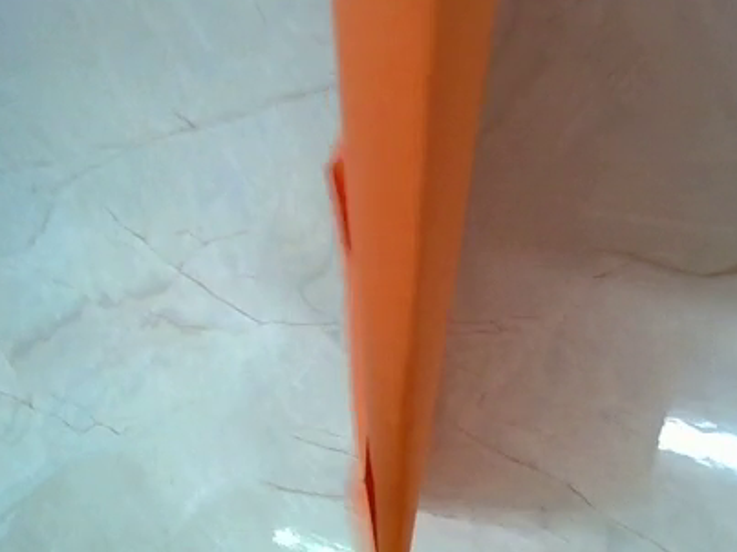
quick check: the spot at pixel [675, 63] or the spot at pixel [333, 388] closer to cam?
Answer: Pretty sure it's the spot at pixel [675, 63].
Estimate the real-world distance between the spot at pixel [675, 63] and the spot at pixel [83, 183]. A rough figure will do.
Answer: The distance is about 0.16 m.
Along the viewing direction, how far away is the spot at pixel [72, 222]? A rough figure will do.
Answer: 0.22 m.
